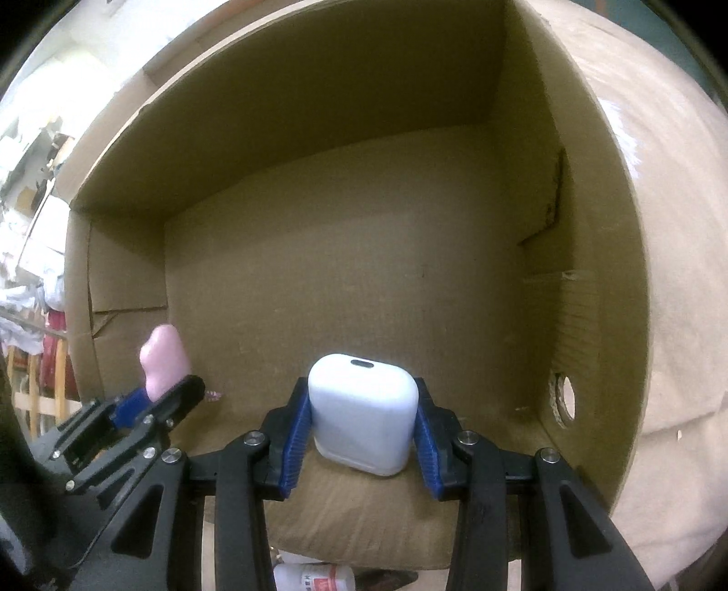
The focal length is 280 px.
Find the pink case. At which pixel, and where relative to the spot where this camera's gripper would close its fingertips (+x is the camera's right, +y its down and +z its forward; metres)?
(164, 361), offset (-0.118, -0.009, 0.005)

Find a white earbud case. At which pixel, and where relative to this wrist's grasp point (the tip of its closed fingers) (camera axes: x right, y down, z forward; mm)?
[361,413], offset (-1, -1, -33)

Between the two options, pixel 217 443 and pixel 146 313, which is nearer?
pixel 217 443

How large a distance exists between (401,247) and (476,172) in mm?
62

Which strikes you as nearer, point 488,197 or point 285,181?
point 488,197

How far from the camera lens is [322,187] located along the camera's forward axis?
0.156 m

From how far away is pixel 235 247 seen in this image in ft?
0.583

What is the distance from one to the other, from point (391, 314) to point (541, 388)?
8.9 cm

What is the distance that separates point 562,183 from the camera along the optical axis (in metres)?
0.067

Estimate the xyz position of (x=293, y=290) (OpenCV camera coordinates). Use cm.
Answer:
(-4.2, -1.5, 16.7)

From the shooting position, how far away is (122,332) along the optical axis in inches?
6.20

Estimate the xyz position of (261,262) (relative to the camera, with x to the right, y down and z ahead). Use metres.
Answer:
(-0.066, -0.035, 0.172)

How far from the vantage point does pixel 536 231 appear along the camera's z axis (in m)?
0.101

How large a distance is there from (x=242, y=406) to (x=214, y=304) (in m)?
0.078

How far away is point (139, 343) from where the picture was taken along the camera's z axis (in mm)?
173

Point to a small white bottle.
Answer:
(314, 578)

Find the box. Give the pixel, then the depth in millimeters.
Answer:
[587, 254], 62 millimeters

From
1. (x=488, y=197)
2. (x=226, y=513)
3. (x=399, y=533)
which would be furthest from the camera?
(x=488, y=197)

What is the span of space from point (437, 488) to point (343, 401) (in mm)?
47

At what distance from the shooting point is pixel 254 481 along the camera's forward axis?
2.39 inches

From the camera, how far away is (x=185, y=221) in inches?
7.54
